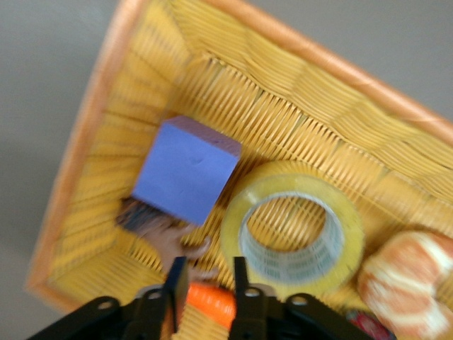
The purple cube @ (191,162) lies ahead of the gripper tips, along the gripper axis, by 0.04 m.
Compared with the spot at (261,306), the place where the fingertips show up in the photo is higher.
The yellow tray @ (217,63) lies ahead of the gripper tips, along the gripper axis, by 0.08 m.
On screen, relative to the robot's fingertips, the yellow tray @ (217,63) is higher.
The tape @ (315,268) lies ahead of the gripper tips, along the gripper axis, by 0.07 m.
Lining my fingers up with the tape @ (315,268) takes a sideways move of 0.09 m right.
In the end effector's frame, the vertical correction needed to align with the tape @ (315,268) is 0.03 m down.
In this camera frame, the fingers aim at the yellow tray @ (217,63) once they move up.
